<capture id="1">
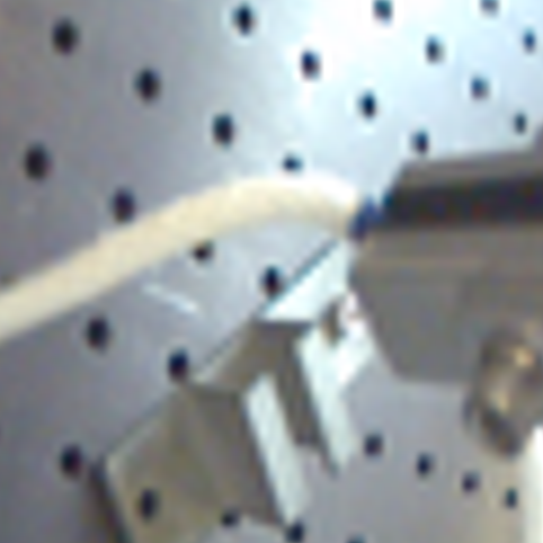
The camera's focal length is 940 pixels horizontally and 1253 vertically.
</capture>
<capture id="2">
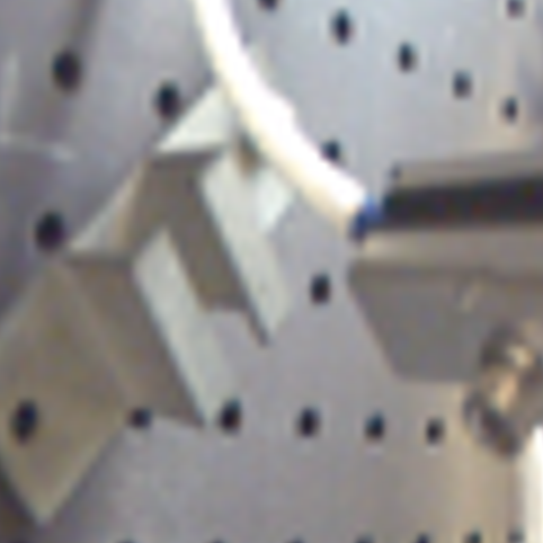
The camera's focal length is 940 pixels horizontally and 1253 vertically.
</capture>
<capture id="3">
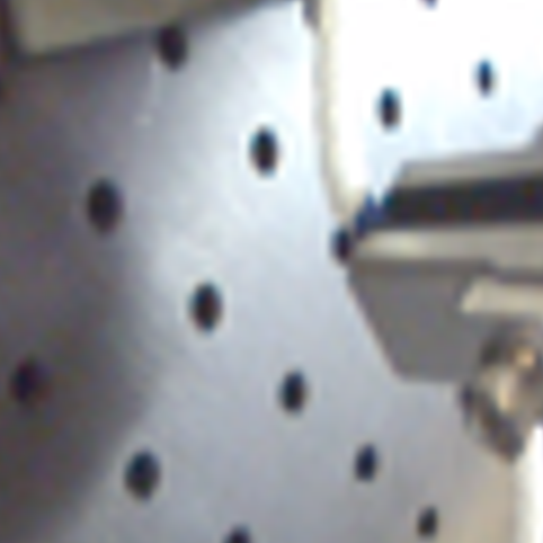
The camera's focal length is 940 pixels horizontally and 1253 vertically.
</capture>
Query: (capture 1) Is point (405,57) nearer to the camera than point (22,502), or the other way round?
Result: Point (22,502).
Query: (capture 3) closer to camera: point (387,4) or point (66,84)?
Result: Point (66,84).
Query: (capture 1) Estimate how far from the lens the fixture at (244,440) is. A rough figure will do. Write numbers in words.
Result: Two hundred twenty-seven millimetres.
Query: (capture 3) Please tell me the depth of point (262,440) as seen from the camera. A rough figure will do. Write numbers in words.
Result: One hundred seventy-three millimetres.
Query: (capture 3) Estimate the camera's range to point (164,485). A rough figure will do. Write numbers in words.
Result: One hundred fifty-nine millimetres.
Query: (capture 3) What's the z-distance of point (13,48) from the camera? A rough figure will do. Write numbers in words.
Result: One hundred thirty-six millimetres.
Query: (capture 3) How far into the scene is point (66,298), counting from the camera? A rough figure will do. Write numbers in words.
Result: One hundred forty-five millimetres.
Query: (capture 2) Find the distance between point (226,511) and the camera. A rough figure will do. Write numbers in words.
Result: Two hundred twelve millimetres.
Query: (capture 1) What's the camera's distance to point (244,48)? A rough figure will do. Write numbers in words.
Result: Two hundred fifty-five millimetres.
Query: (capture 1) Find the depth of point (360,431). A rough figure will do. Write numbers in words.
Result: Two hundred eighty-three millimetres.
